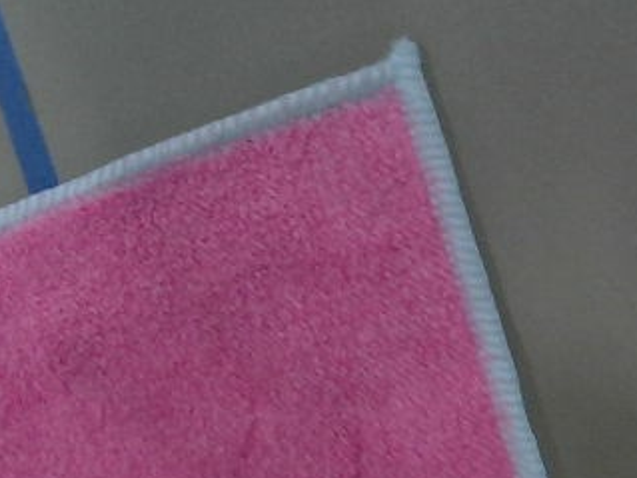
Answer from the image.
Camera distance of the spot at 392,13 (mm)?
201mm

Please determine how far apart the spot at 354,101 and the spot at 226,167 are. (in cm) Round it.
3cm

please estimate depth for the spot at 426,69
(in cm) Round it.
20cm

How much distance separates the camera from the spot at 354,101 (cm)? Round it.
21cm

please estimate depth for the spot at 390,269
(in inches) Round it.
8in

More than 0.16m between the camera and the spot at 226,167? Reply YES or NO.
YES

